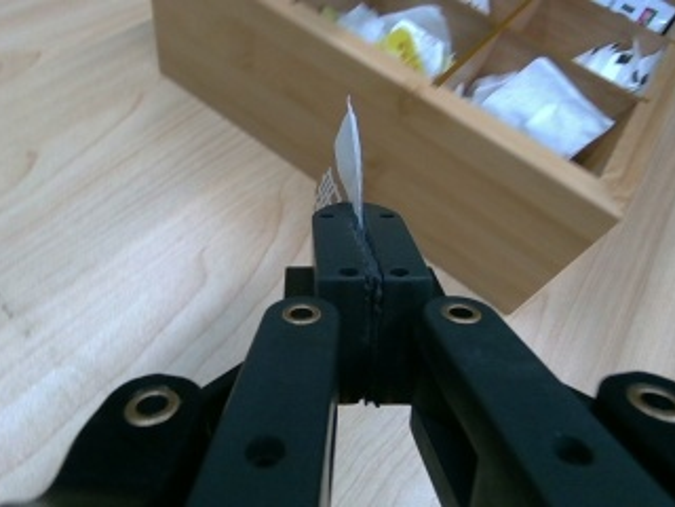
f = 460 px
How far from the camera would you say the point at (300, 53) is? 19 centimetres
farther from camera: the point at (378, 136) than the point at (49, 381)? yes
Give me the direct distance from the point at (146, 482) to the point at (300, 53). 18 centimetres
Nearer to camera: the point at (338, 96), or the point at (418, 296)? the point at (418, 296)
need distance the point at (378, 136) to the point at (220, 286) 9 centimetres
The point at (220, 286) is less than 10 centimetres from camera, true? no
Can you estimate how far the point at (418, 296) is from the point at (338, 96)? 14 centimetres
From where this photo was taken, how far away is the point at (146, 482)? 5 centimetres
